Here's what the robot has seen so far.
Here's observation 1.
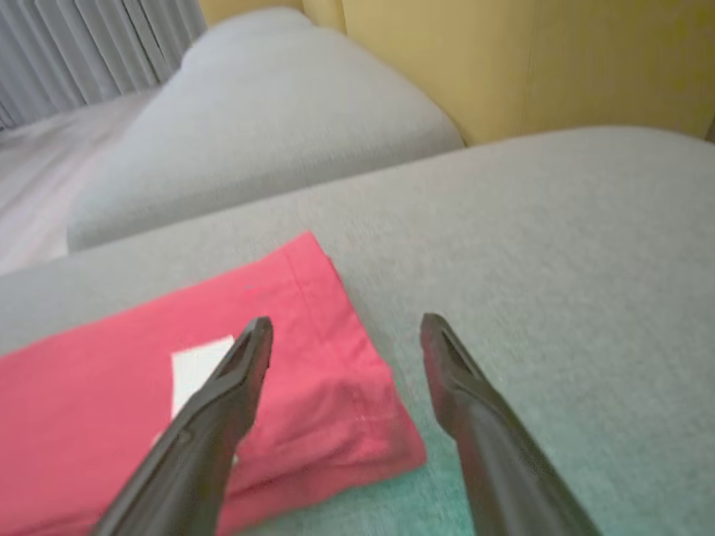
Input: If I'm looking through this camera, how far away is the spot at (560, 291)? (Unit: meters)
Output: 0.183
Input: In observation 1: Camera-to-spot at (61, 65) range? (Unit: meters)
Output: 2.760
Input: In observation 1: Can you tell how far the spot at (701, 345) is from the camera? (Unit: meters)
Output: 0.148
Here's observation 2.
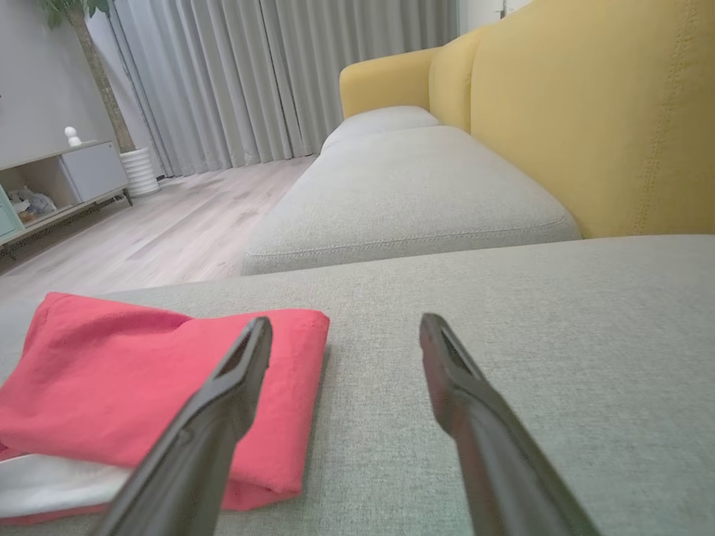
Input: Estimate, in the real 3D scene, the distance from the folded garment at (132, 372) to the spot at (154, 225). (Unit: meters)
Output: 2.227
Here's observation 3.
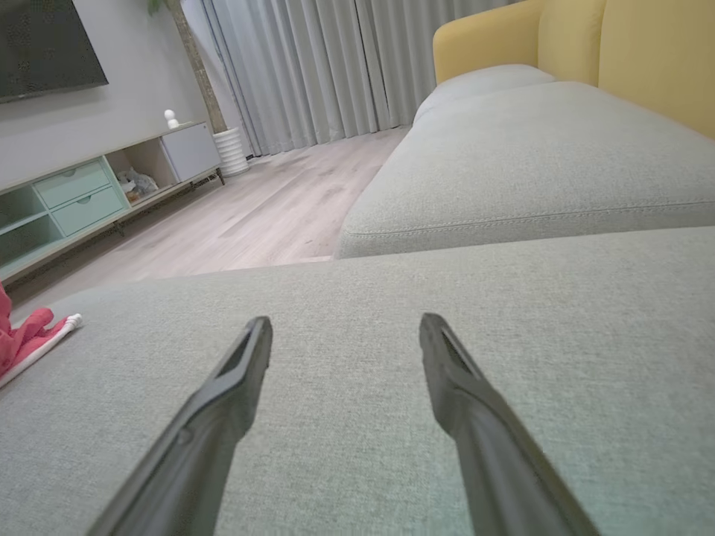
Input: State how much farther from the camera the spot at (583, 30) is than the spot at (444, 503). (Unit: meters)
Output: 1.145
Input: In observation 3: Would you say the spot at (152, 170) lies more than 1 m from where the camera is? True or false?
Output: true
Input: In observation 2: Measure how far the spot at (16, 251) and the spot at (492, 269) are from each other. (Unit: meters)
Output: 2.856
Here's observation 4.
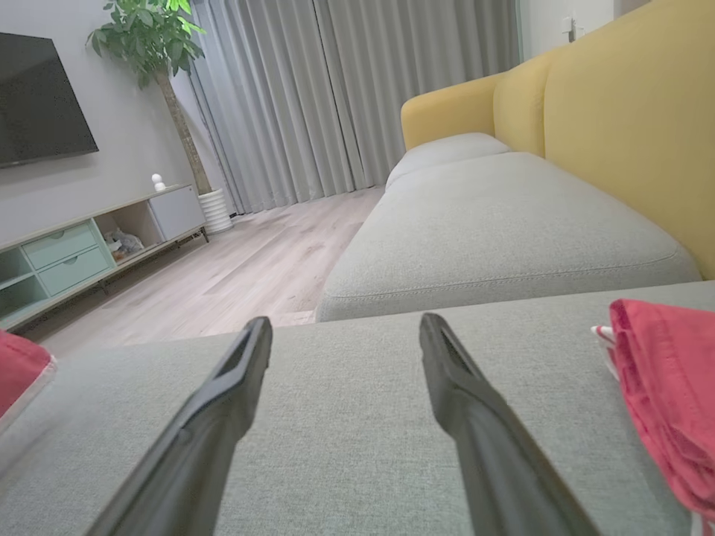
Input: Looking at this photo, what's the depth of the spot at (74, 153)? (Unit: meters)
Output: 2.284
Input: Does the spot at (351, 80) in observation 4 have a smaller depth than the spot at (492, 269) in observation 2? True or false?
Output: false
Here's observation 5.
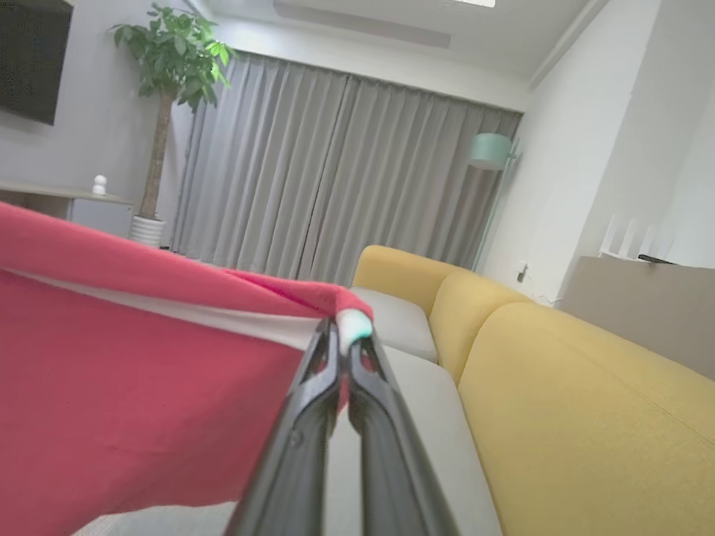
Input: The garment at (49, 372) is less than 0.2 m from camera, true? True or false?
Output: true
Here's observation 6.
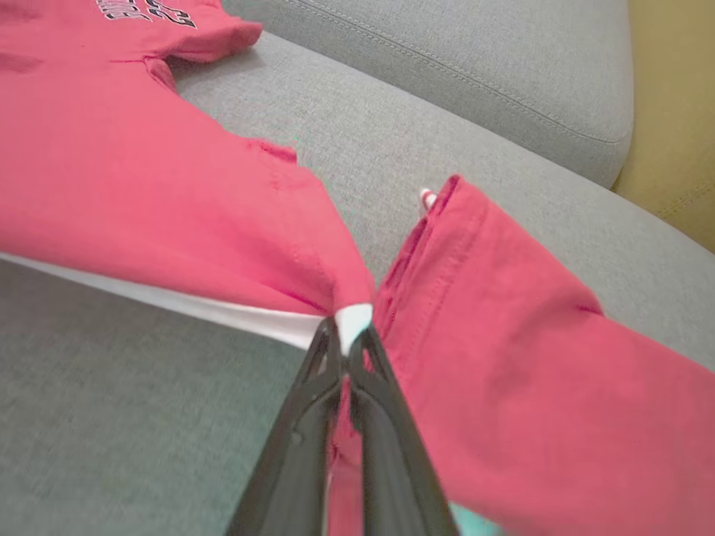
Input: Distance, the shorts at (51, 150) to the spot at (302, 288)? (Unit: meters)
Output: 0.144
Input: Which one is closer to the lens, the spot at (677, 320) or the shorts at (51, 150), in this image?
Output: shorts at (51, 150)
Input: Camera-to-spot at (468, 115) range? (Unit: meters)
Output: 0.421
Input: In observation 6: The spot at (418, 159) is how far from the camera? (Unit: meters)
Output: 0.277
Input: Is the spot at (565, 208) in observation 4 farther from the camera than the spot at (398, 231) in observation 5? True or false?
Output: false
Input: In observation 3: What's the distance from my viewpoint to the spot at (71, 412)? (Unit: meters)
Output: 0.232
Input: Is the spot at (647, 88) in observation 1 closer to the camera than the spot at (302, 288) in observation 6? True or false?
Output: false
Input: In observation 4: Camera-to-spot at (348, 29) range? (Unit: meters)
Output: 3.199
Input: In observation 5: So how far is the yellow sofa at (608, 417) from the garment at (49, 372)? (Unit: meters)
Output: 0.651
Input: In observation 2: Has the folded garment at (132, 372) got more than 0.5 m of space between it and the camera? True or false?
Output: false
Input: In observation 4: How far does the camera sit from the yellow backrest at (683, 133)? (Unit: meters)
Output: 0.550
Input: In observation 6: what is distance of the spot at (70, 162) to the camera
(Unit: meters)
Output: 0.170
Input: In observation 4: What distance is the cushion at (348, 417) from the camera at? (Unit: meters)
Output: 0.261
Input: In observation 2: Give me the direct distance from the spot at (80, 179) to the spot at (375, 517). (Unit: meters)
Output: 2.857
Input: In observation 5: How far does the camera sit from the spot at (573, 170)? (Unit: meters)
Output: 1.751
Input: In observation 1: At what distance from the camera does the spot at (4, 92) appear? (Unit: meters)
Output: 2.745
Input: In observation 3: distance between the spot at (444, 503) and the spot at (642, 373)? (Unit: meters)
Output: 0.110
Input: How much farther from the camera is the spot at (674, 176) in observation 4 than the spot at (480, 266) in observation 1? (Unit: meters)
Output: 0.367
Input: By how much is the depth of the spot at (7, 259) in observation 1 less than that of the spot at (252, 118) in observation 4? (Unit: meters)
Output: 2.508
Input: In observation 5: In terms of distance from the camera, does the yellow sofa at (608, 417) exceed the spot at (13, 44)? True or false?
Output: false
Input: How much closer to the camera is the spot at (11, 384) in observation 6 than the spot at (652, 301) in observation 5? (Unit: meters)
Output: 0.828
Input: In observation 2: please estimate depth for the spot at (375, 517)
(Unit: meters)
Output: 0.157
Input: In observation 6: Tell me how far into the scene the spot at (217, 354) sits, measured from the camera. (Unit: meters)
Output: 0.165
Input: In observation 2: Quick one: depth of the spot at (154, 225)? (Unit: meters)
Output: 2.145
